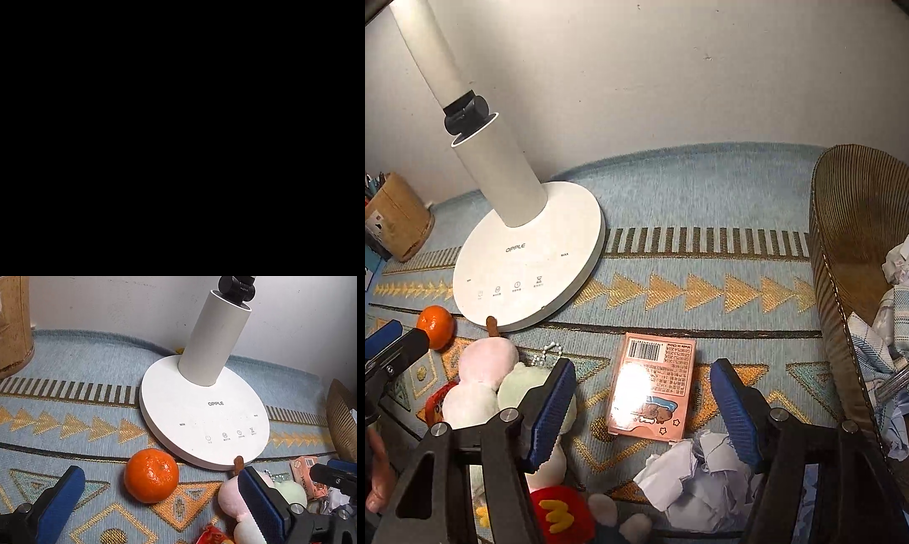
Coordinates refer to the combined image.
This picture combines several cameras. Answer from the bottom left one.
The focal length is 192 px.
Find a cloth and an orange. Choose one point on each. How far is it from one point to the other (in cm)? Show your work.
Cloth: pixel (6, 442), depth: about 13.1 cm
Orange: pixel (151, 475), depth: about 12.0 cm
Gap in the image plane: about 13.4 cm
Depth gap = 13.1 - 12.0 = 1.1 cm
Distance = sqrt(gap in the image plane^2 + depth gap^2) = sqrt(13.4^2 + 1.1^2) = 13.4 cm
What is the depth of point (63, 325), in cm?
22.3
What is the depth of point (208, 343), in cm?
17.8
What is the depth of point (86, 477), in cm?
13.7
